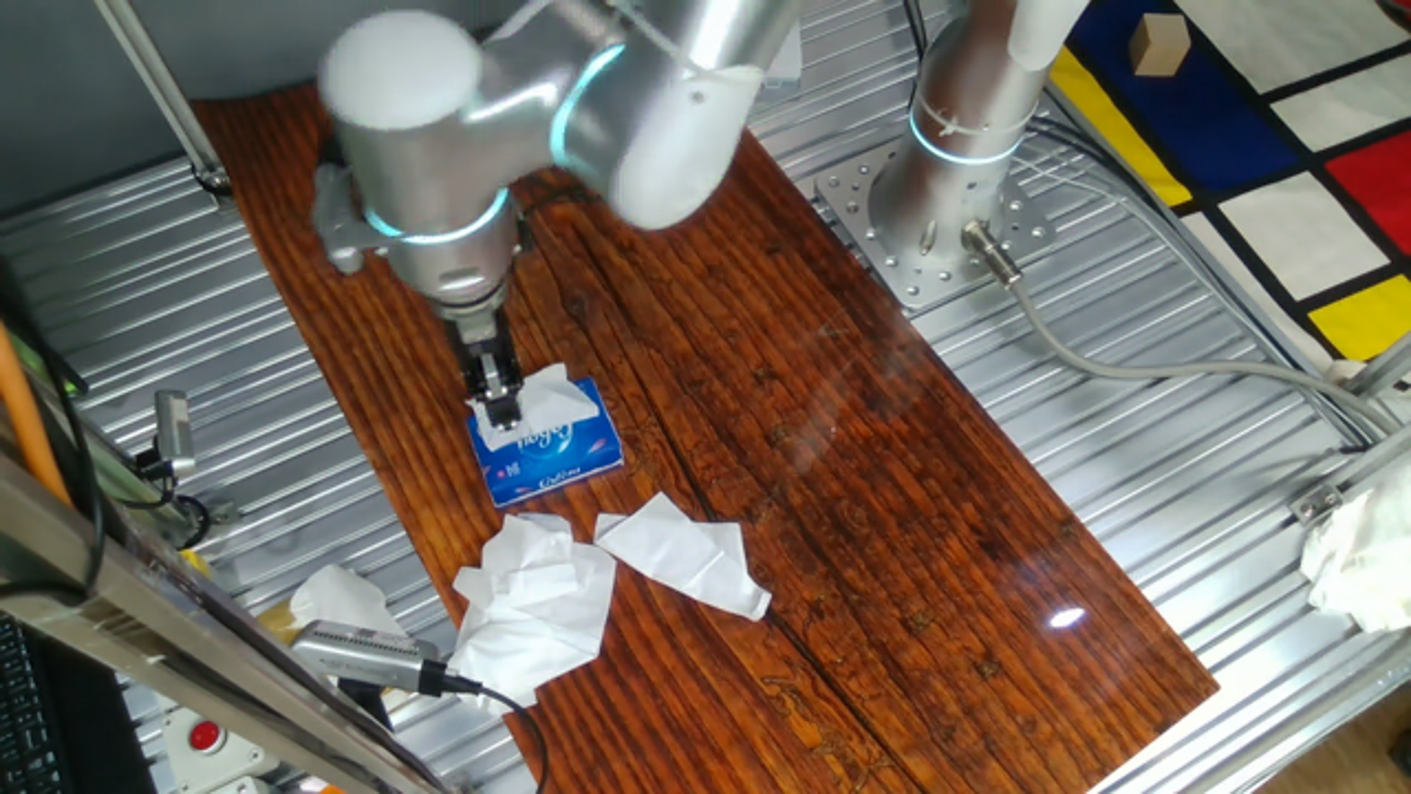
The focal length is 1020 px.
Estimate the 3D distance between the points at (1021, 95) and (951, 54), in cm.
8.2
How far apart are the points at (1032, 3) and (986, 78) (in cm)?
10.8
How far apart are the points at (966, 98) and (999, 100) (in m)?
0.032
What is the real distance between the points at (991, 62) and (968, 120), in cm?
7.5
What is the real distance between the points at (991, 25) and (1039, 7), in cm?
5.9
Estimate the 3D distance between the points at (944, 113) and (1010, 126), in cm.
6.9
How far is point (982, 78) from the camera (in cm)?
98.1
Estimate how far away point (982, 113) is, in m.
1.017
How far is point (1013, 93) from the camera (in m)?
0.993
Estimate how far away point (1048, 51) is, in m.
0.957
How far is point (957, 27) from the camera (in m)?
0.978
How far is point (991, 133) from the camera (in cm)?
104.0
